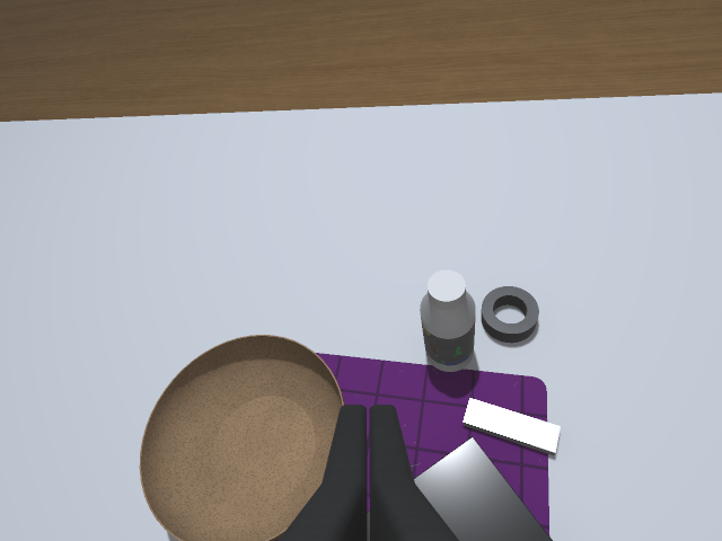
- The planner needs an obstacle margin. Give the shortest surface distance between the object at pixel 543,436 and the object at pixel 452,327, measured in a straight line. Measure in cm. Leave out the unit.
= 3
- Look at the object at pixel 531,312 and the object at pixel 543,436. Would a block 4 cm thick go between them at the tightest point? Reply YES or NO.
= YES
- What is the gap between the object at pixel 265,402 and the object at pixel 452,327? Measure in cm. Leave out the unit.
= 9
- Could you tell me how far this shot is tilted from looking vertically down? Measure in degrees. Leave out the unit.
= 36
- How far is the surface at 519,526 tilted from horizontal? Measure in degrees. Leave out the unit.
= 0
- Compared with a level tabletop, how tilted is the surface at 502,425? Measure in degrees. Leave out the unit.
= 0
